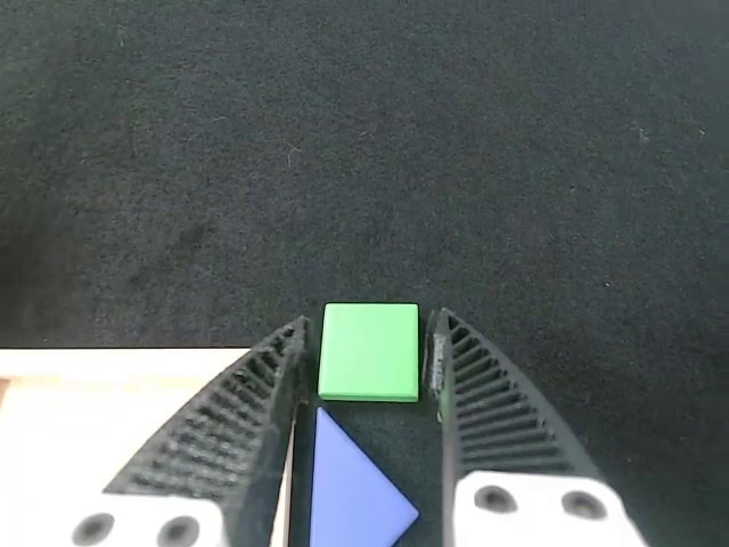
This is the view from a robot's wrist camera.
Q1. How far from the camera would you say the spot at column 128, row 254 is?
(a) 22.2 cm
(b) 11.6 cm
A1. a

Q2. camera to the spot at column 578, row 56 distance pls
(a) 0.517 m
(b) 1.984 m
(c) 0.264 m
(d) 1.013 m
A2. c

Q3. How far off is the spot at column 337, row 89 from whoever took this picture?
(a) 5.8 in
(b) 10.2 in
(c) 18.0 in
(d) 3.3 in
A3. b

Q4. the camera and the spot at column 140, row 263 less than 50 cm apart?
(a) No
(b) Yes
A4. b

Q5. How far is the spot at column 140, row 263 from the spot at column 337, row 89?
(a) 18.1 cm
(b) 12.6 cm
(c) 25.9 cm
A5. b

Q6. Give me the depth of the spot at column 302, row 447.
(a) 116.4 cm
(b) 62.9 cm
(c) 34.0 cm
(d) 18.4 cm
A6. d

